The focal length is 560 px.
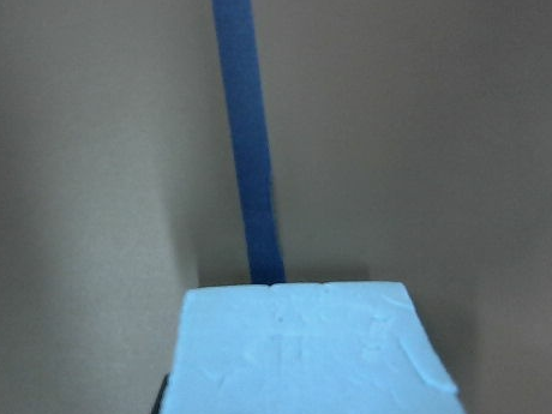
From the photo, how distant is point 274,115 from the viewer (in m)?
0.151

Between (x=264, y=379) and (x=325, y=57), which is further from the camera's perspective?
(x=325, y=57)

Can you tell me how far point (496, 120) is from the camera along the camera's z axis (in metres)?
0.153

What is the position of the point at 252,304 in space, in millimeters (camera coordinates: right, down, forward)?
(-6, 25, 144)

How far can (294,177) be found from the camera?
0.156 metres

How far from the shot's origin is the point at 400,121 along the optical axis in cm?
15.2

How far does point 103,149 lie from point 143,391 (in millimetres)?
78

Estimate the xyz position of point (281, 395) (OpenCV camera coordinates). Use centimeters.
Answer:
(0.1, 3.8, 11.4)

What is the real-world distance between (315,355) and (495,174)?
75 millimetres

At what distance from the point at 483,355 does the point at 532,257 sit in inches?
1.33

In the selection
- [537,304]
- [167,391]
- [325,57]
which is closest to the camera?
[167,391]

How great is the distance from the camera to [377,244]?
0.162 meters

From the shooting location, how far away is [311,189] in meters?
0.157

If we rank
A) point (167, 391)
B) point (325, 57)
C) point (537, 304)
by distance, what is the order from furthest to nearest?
point (537, 304) → point (325, 57) → point (167, 391)

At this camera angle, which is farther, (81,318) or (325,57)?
(81,318)

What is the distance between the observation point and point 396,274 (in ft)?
0.541

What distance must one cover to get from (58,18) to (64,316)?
0.086 m

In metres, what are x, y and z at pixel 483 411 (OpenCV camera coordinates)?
(0.065, 0.064, 0.178)

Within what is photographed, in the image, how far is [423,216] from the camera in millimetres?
160

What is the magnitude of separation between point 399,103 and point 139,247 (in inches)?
3.29

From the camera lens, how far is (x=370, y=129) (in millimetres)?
153

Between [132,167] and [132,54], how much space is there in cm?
3.1

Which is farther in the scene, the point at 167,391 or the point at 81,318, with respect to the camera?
the point at 81,318
